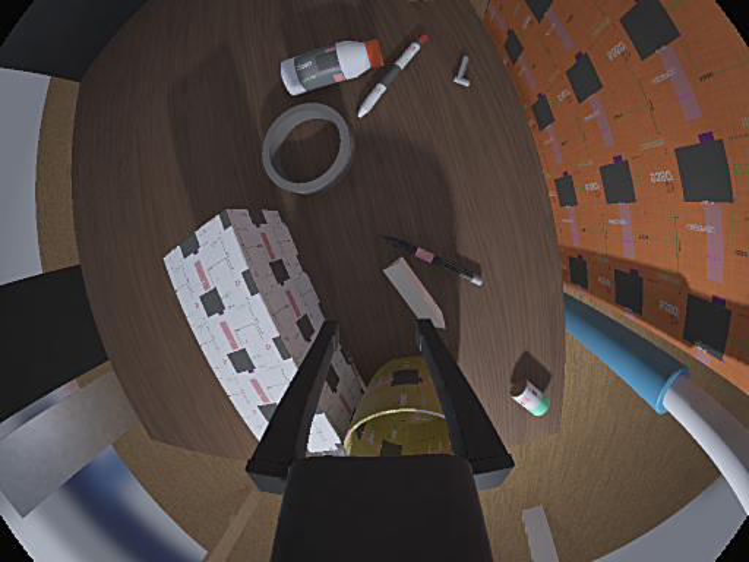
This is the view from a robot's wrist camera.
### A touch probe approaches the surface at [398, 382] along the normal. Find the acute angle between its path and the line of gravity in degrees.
87

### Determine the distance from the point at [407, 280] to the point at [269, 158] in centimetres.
18

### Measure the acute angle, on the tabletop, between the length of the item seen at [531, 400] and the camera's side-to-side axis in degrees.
38

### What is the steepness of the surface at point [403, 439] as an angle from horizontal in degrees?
84

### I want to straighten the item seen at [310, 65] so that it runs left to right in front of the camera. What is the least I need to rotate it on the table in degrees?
10

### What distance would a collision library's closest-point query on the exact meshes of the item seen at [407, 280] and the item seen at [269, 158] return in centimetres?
10

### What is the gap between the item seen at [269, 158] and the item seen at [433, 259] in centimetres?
7

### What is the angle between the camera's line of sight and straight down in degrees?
15

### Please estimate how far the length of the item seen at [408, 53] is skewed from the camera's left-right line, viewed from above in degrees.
56

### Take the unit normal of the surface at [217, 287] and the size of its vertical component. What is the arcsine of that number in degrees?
90

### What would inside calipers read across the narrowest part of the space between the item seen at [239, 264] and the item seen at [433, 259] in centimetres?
9

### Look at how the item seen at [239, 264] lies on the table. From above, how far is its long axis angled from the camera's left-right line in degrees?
67

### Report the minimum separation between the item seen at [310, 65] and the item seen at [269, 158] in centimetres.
2

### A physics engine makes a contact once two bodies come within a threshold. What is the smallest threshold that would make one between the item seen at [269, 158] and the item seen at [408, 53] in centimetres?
1

